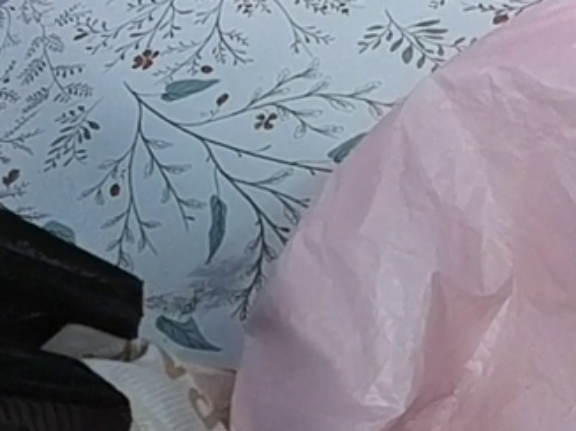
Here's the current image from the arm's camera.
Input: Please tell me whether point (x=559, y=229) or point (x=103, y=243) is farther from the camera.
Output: Between point (x=559, y=229) and point (x=103, y=243), the greater distance from the camera belongs to point (x=103, y=243).
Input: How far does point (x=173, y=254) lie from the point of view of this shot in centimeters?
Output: From the lens, point (x=173, y=254) is about 25.1 cm away.
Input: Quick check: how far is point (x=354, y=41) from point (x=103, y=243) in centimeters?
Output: The estimated distance from point (x=103, y=243) to point (x=354, y=41) is 16.3 cm.
